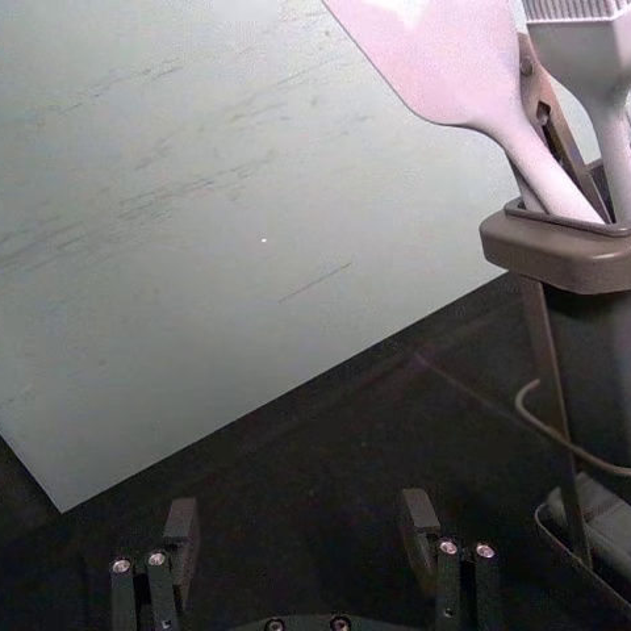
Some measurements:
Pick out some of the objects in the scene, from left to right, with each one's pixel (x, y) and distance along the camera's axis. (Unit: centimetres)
1. pink spatula: [451, 62]; 18.9 cm
2. brown metal tongs: [542, 107]; 21.1 cm

